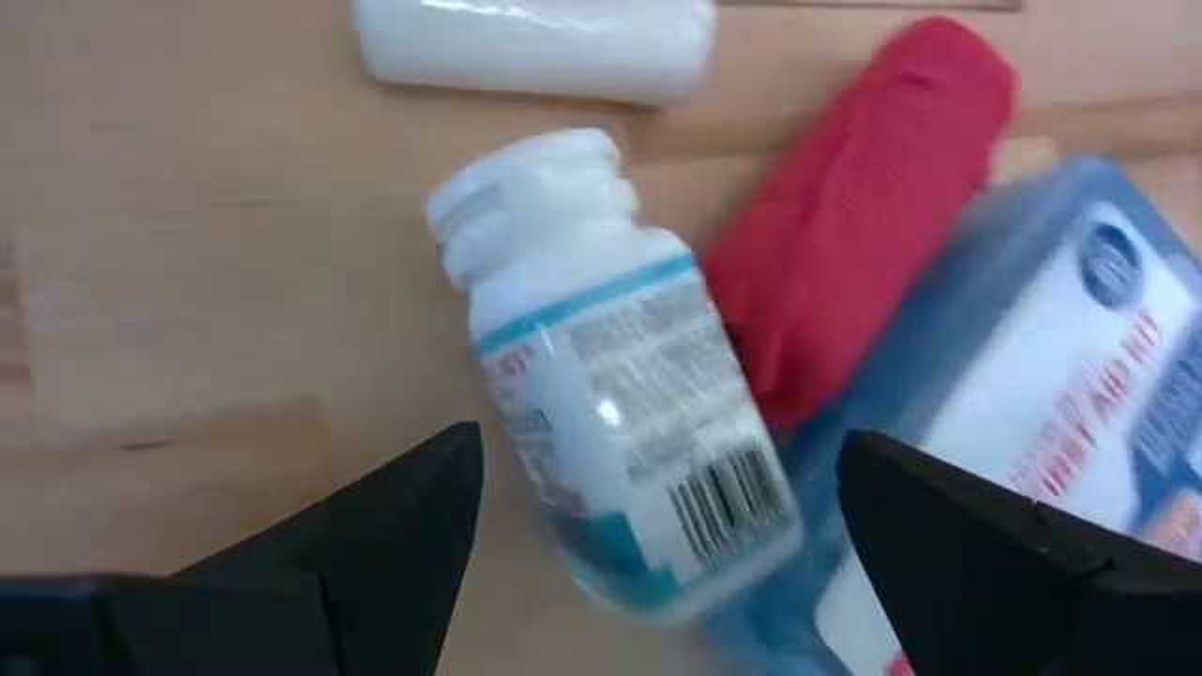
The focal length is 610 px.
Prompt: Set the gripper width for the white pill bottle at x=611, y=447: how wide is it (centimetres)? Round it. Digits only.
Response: 4

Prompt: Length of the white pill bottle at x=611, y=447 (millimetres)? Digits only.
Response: 84

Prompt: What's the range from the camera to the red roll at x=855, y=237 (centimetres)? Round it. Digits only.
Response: 13

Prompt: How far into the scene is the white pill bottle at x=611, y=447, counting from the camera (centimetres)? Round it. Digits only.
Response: 10

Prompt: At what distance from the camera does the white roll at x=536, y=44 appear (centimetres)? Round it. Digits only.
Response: 14

